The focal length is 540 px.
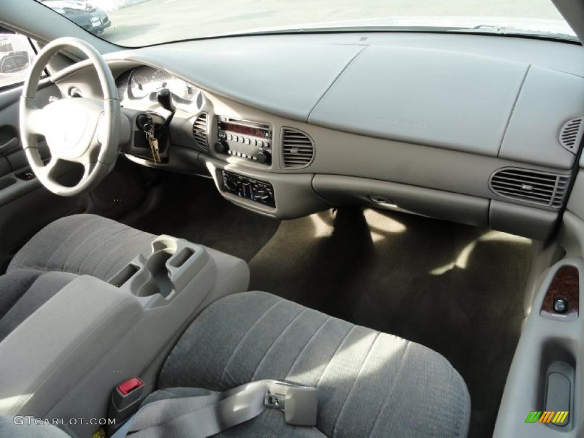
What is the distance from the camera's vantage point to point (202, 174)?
2322 mm

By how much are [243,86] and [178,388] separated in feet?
3.36

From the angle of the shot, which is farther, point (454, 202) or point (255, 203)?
point (255, 203)

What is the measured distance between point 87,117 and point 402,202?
3.56ft

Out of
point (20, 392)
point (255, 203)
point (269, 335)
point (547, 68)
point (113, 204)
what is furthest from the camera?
point (113, 204)

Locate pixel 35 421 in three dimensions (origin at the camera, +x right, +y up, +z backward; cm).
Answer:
(-39, -30, -81)

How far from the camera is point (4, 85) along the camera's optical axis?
236 centimetres

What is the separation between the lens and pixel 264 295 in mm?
1449

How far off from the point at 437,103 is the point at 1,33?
5.88 ft

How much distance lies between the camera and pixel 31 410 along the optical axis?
3.22 feet

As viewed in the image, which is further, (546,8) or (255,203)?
(255,203)

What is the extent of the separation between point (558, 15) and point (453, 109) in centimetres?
52

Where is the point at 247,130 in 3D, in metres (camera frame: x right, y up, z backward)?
(-0.16, 0.32, -1.92)

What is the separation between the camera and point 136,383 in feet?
3.80

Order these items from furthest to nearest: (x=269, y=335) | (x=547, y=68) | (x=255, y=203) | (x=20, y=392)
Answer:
(x=255, y=203) > (x=547, y=68) > (x=269, y=335) > (x=20, y=392)

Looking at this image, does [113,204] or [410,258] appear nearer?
[410,258]

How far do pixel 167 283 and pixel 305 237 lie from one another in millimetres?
1103

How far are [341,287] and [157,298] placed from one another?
106 centimetres

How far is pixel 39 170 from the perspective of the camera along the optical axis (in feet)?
6.04

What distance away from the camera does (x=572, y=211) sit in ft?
4.66

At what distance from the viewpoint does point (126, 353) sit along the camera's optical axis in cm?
120

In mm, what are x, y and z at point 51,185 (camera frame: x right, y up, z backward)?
(-802, 111, -1797)

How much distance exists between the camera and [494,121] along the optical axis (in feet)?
4.82
